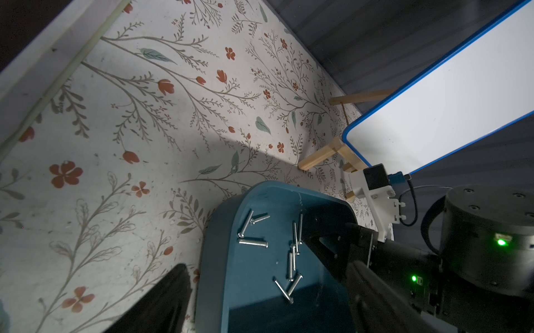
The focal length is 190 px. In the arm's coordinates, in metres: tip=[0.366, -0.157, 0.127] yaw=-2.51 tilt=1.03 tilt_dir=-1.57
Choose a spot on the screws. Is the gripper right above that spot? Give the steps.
Screws: at (252, 242)
Spot straight below the gripper: (183, 253)
Offset right in the picture ≈ 0.077 m
Offset up in the picture ≈ 0.005 m
Picture right, in the arm's axes = (cos(yaw), sin(yaw)) = (cos(-2.51), sin(-2.51)) = (-0.807, -0.590)
Picture up, in the arm's axes = (-sin(yaw), cos(yaw)) = (0.590, -0.807)
Move = offset right × picture right + offset up × picture up = 0.077 × (-0.807, -0.590) + 0.005 × (0.590, -0.807) = (-0.059, -0.049) m
Goal = tip + move = (0.366, -0.157) + (-0.059, -0.049) = (0.307, -0.206) m
Length of the move = √((-0.059)² + (-0.049)²) = 0.077 m
Lined up (within 0.02 m)? 0.077 ≥ 0.02, so no
